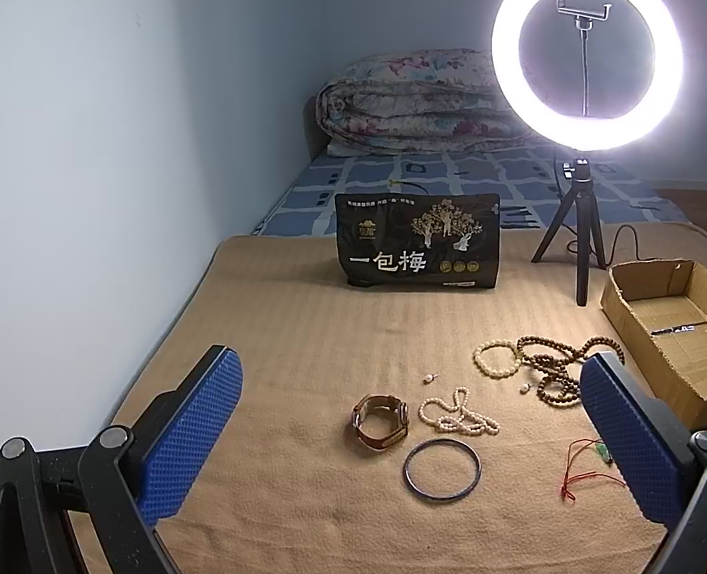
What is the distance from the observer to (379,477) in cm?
35.5

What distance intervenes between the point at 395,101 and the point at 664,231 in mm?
868

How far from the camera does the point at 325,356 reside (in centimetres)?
50.8

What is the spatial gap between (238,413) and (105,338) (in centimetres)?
19.5

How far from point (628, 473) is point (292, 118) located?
119.2 centimetres

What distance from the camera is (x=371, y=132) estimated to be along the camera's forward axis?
122.7 cm

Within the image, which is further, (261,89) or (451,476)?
(261,89)

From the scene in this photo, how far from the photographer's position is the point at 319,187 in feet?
3.520

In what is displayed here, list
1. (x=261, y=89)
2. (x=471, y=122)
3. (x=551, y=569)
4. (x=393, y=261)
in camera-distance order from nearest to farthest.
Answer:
1. (x=551, y=569)
2. (x=393, y=261)
3. (x=261, y=89)
4. (x=471, y=122)

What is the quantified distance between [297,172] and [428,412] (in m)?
0.933

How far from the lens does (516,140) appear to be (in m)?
1.203

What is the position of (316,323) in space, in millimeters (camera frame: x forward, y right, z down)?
(564, -51, 50)

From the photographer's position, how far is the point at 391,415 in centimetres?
41.8

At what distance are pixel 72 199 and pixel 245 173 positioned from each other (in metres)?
0.495

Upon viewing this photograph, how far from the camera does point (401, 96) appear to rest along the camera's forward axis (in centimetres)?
116.6

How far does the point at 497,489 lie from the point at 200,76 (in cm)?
73.7

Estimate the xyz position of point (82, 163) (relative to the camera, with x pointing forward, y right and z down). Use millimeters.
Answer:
(391, -324, -130)

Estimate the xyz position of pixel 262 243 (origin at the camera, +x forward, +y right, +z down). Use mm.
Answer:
(759, -172, -78)

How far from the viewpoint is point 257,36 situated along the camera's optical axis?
2.672 ft

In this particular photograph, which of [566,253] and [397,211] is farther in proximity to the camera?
[566,253]

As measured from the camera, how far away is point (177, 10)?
0.507 m

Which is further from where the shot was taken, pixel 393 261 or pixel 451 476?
pixel 393 261

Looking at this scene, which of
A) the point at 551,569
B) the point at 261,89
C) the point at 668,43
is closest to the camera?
the point at 551,569
